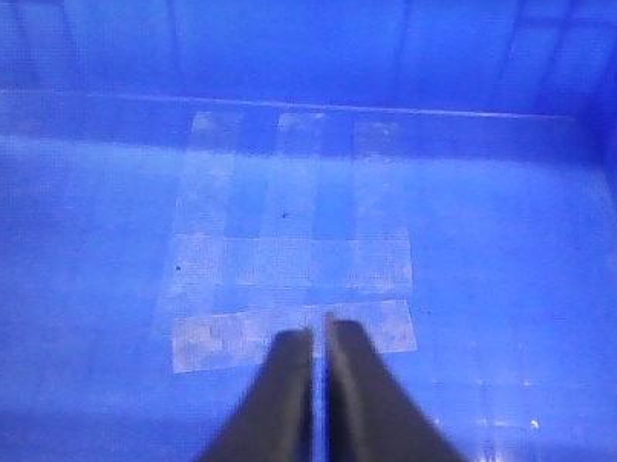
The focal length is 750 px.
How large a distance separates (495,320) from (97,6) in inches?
11.27

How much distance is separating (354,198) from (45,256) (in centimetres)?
17.8

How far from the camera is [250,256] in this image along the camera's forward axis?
424 millimetres

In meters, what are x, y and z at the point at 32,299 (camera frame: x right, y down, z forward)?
(-0.145, 0.036, 0.403)

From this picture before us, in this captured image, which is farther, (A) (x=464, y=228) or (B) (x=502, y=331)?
(A) (x=464, y=228)

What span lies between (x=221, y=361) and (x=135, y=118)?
0.578ft

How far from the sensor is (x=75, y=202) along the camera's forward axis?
440 mm

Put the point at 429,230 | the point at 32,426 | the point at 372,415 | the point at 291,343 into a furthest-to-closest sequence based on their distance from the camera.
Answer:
the point at 429,230 → the point at 32,426 → the point at 291,343 → the point at 372,415

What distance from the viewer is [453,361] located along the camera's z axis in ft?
1.302

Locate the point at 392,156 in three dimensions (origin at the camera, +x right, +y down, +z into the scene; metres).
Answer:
(0.052, -0.046, 0.466)

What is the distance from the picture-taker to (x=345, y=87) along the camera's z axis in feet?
1.554

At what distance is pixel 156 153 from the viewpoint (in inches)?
18.21

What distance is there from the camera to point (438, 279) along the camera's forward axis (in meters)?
0.421

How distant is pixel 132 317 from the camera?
1.321ft

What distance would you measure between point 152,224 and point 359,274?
12.2cm

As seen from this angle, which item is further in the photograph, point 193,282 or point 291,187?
point 291,187

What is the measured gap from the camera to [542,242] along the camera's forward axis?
1.429 ft

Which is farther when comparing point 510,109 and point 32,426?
point 510,109

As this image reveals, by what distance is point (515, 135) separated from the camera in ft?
1.568

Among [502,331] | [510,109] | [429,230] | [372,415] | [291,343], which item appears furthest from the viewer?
[510,109]

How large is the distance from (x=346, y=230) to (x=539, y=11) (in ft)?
0.542

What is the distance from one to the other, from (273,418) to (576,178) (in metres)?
0.412

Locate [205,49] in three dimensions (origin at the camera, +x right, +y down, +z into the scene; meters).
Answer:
(-0.063, -0.111, 0.453)
